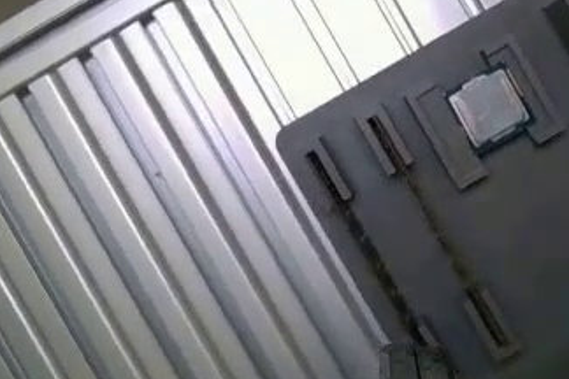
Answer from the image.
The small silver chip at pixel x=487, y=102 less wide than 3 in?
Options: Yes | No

Yes

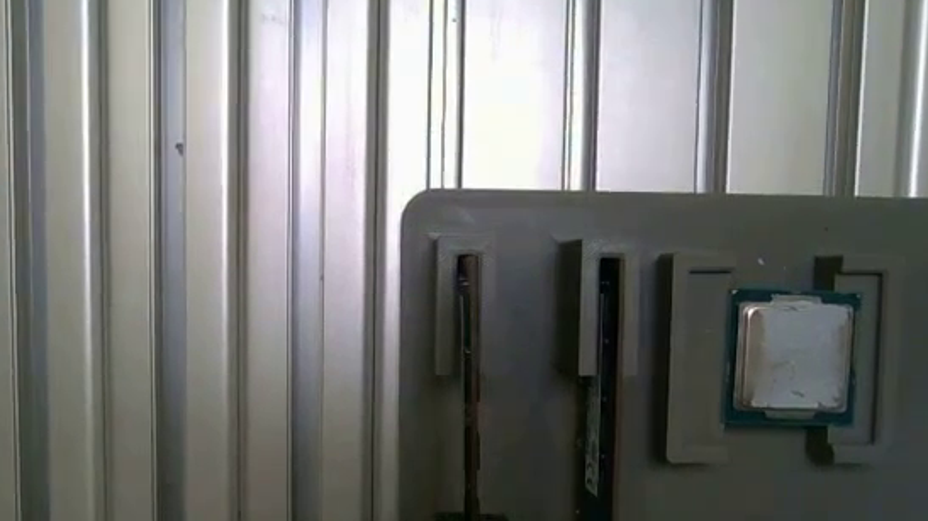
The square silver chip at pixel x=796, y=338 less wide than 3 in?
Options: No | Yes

Yes

